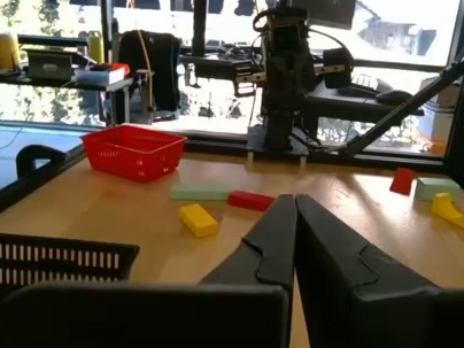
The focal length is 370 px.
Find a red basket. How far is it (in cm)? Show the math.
Pixel: (136, 153)
Edges: (83, 142), (178, 162)
Size in the image = sqrt((178 - 83)^2 + (162 - 142)^2) = 97 px
Physical size ≈ 16.8 cm
Distance = focal length * physical size / size in the image = 370 * 16.8 / 97 = 64.1 cm
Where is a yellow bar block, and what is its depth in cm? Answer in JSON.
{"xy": [195, 216], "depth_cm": 49.8}
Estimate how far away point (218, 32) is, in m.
3.341
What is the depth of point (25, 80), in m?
2.016
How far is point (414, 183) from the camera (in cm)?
71.0
